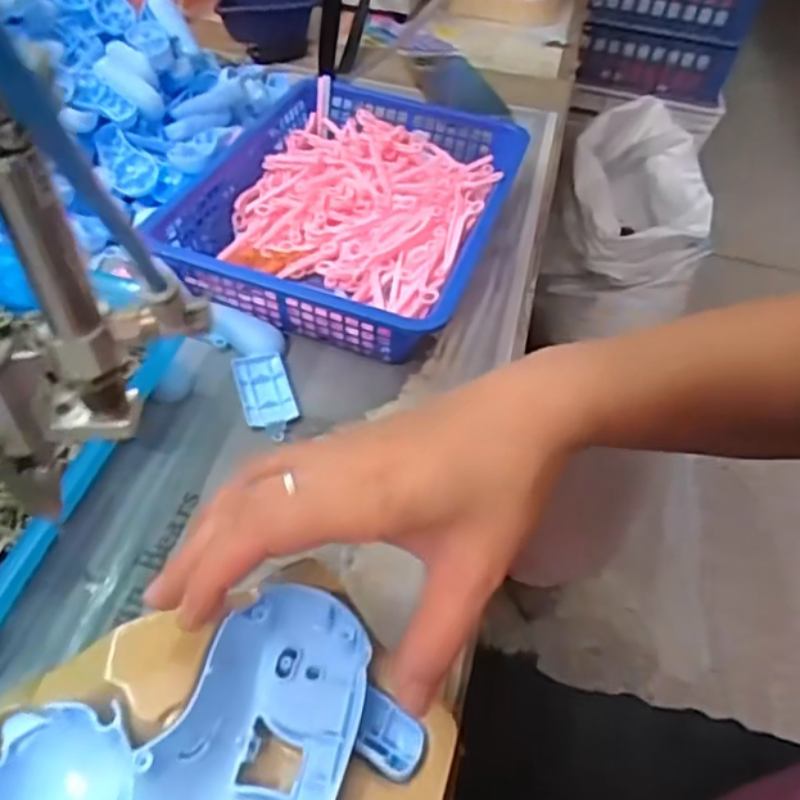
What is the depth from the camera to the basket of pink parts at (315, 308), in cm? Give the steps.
Opposite edges: (166, 204), (445, 326)
Real span across the line of sight ≈ 23.5 cm
Apparent span = √((445 − 166)² + (326 − 204)²) = 305 px
Focal length ≈ 760 px
Distance from the camera = focal length × real span / apparent span = 760 × 23.5 / 305 = 58.6 cm
